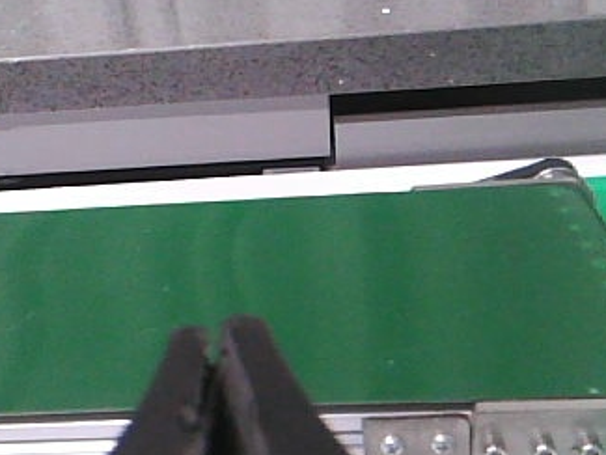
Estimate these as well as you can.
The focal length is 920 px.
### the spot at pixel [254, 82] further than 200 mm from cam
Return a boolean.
true

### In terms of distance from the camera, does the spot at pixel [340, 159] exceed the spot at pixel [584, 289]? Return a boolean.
true

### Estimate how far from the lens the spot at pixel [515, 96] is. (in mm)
about 613 mm

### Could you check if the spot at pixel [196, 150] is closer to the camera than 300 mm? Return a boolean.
false

